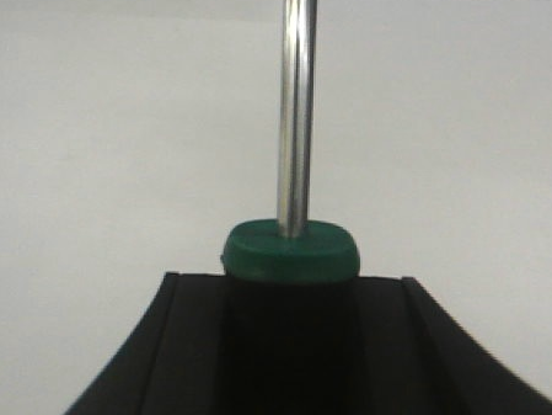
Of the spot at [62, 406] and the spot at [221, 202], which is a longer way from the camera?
My answer is the spot at [221, 202].
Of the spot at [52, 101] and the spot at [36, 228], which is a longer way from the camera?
My answer is the spot at [52, 101].
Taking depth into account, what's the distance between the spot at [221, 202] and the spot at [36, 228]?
About 186 mm.
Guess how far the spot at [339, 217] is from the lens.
About 600 mm.
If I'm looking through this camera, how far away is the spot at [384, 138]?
The spot at [384, 138] sits about 655 mm away.
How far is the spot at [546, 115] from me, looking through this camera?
That's 653 mm.
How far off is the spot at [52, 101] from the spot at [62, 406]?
That's roughly 377 mm.
